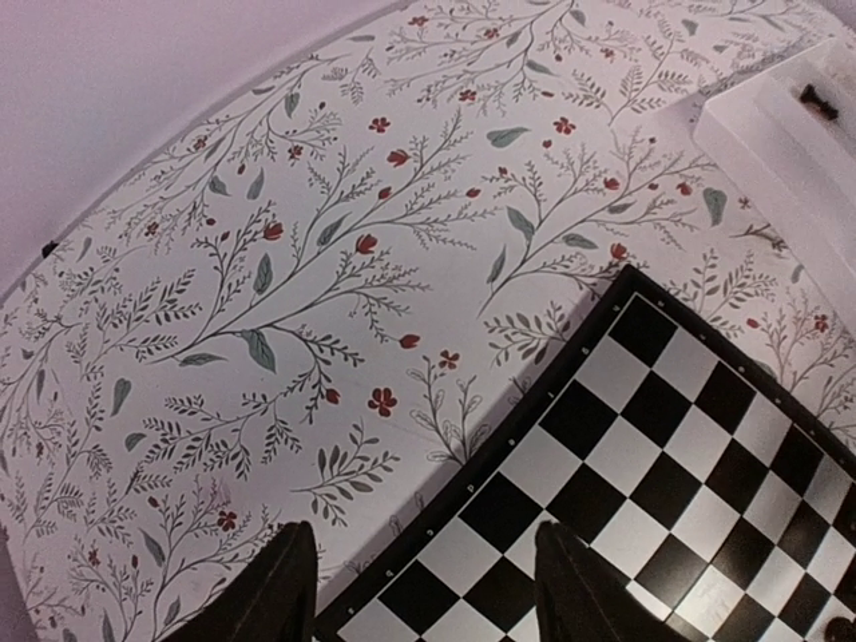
The gripper, to aim squarely at the white compartmented tray seen at (789, 157), must move in the image up.
In this image, the white compartmented tray seen at (789, 157) sits on the gripper's right.
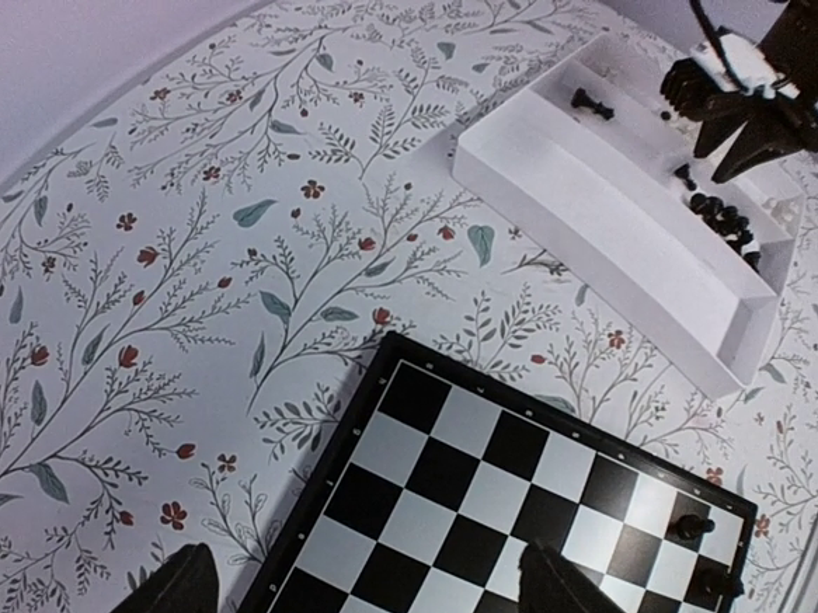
The gripper, to aim squarely at the white compartmented tray seen at (587, 183), must move in the image up.
In this image, the board seen at (446, 469) sits on the gripper's right.
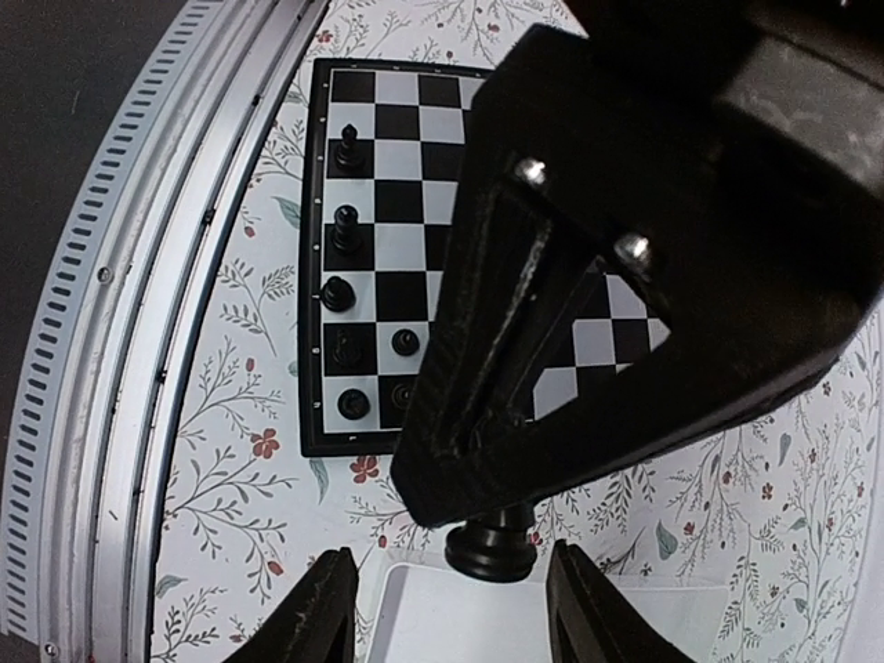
The gripper, to aim squarely at the pawn seen at (348, 158), must move in the image up.
In this image, the pawn seen at (348, 158) sits on the gripper's left.
